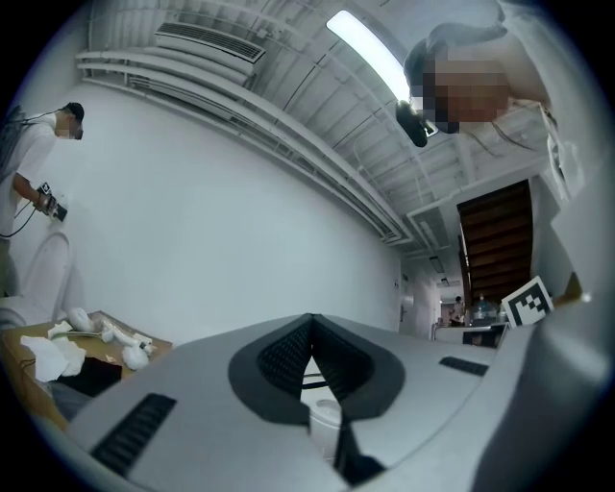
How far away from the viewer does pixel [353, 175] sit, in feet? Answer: 4.8ft
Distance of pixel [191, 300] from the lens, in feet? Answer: 2.6ft
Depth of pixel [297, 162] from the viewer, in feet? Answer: 5.0ft
